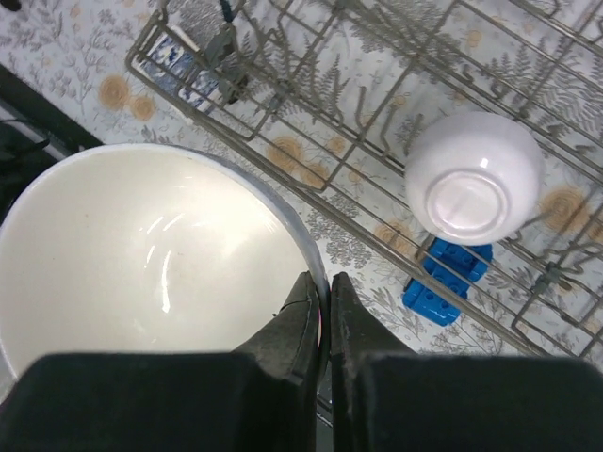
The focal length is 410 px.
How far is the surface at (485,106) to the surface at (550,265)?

17.0cm

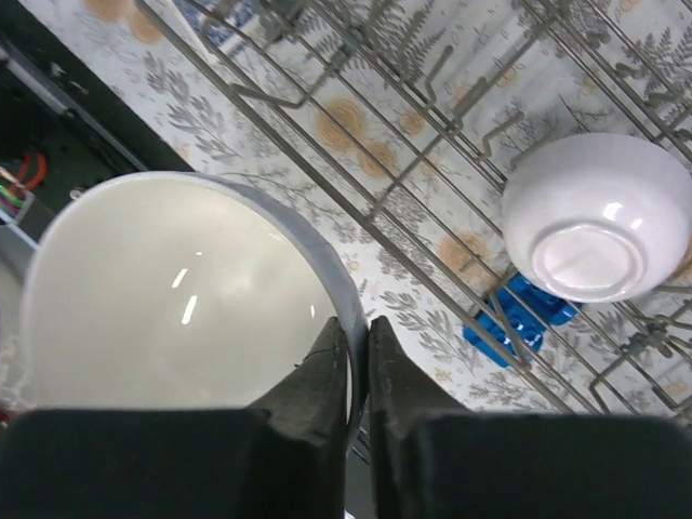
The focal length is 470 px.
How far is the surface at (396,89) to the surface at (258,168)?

12.9cm

